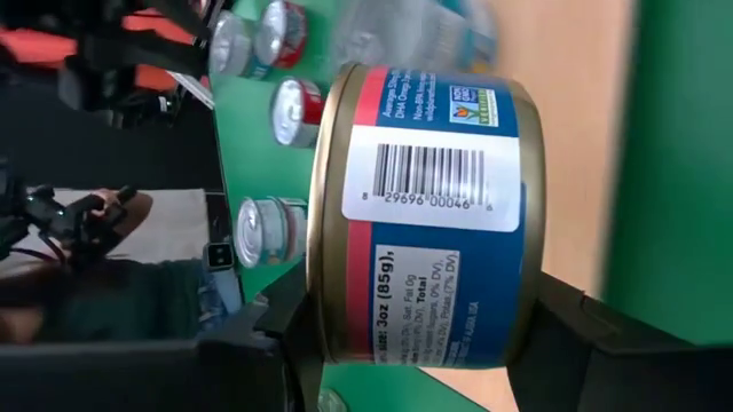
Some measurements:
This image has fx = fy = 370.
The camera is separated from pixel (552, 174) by 201 millimeters.
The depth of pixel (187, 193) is 2517 millimeters.
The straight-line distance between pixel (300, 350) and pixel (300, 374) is 6 millimeters.
